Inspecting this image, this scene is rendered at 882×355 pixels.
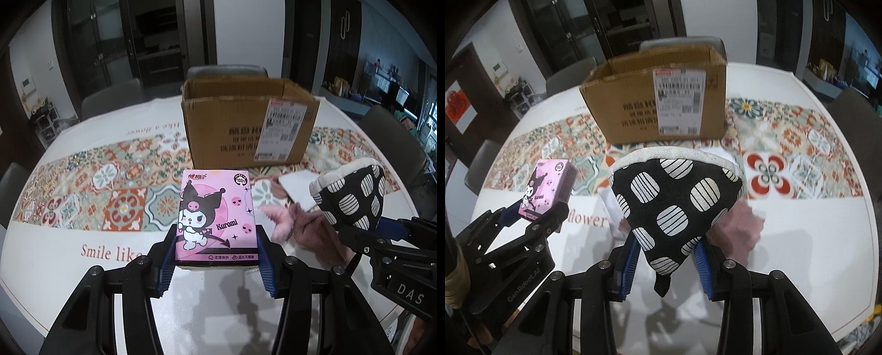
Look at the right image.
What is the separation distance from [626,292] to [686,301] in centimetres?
15.7

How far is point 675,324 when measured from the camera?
169 millimetres

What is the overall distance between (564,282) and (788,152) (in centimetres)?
37.4

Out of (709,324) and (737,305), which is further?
(709,324)

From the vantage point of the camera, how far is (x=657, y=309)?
7.22 inches

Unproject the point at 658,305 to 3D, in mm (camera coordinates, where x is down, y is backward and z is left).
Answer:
(157, -186, 10)

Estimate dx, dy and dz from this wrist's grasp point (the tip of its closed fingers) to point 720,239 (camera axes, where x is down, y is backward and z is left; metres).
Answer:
(0.025, -0.060, -0.065)

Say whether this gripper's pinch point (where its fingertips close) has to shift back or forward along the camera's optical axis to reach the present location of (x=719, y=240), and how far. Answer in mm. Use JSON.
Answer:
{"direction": "forward", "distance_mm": 59}

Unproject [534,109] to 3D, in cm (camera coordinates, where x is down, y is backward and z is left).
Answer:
(-45.4, -66.8, 75.9)

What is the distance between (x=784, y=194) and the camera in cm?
22.8

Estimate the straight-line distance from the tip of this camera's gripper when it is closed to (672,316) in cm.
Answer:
14.1

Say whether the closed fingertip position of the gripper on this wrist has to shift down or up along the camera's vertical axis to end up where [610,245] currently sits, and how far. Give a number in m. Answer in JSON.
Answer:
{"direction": "down", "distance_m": 0.052}

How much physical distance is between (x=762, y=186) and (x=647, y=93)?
0.760ft

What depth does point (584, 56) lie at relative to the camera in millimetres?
1181

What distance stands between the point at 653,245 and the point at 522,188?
47.2 centimetres

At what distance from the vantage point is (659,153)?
92 mm

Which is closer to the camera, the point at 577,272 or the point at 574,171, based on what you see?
the point at 574,171

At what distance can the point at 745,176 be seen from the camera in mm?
257

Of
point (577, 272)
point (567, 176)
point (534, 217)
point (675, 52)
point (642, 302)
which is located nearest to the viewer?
point (534, 217)

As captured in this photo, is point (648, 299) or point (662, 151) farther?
point (648, 299)

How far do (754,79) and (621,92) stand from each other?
1.507ft

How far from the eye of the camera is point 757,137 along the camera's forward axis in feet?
0.958

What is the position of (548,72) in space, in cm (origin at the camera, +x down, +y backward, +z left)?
(-129.8, -120.3, 132.1)

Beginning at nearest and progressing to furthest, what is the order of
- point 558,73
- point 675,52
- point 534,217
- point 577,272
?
point 534,217
point 577,272
point 675,52
point 558,73

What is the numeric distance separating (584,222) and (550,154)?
0.893ft

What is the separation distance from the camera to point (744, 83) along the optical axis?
0.402 m

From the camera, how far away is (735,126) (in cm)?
31.4
